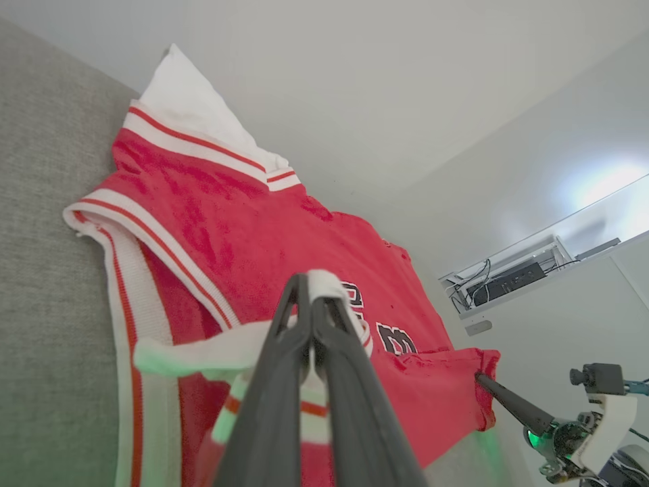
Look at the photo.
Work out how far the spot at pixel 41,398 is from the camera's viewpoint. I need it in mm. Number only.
111
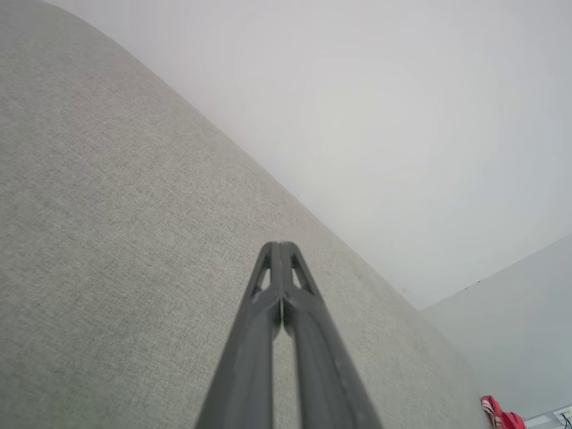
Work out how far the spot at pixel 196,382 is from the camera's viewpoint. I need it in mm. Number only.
184
